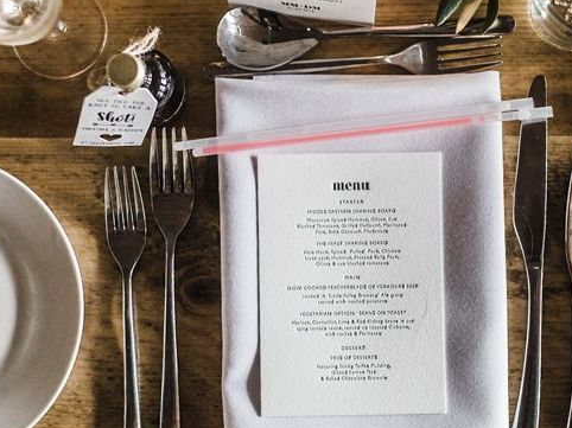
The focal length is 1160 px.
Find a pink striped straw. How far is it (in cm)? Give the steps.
Pixel: (367, 126)
Opposite edges: (175, 147), (548, 108)
Size in pixels = sqrt((548 - 175)**2 + (147 - 108)**2) = 375 px
Physical size ~ 22.2 cm
Depth = focal length * physical size / size in pixels = 1160 * 22.2 / 375 = 68.7 cm
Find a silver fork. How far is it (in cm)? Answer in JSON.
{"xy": [171, 228], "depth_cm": 68.5}
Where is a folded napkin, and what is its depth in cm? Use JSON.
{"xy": [469, 304], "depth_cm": 67.4}
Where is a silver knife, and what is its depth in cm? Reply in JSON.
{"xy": [534, 274], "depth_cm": 68.0}
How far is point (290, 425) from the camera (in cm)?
67.0
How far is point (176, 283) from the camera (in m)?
0.691
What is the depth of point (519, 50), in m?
0.709
